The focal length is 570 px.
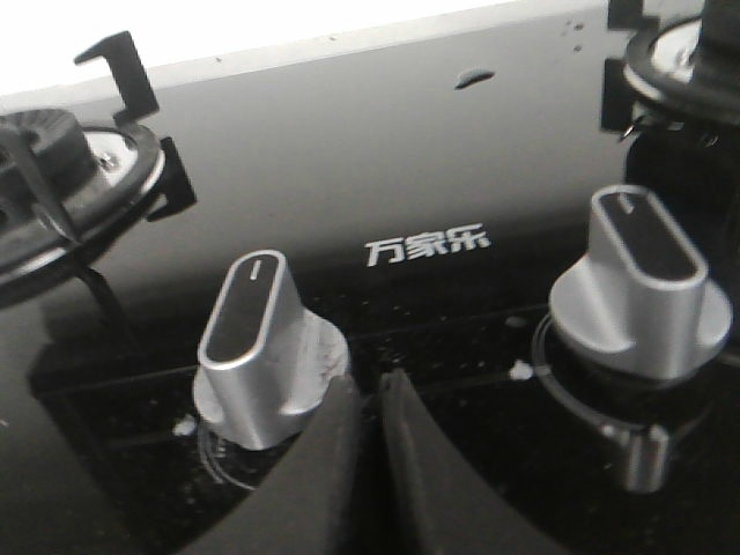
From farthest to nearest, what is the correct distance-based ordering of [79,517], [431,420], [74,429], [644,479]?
1. [74,429]
2. [79,517]
3. [644,479]
4. [431,420]

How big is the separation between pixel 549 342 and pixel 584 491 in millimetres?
47

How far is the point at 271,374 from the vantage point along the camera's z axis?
13.4 centimetres

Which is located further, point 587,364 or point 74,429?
point 74,429

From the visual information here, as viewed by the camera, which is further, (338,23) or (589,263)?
(338,23)

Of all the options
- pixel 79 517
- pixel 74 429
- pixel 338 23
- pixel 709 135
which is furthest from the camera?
pixel 338 23

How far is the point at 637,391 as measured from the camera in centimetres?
15.0

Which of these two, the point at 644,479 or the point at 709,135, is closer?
the point at 644,479

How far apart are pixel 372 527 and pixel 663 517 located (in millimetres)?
76

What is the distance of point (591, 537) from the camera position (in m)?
0.123

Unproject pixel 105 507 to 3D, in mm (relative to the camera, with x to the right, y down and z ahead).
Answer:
(-71, 67, 153)

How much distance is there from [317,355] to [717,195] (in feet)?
0.529

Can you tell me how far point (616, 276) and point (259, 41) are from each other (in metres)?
0.477

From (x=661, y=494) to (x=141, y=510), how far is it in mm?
127

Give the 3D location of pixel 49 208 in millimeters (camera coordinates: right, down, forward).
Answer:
(-137, -19, 244)

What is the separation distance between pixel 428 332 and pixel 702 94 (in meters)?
0.179

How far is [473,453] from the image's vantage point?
145 millimetres

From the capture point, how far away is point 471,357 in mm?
171

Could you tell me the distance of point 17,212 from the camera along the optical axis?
26.4 cm

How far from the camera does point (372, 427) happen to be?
3.73 inches

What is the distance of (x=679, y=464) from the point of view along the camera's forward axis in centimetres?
13.2

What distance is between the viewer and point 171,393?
7.20 inches

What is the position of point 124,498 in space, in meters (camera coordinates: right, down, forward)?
(-0.066, 0.065, 0.154)
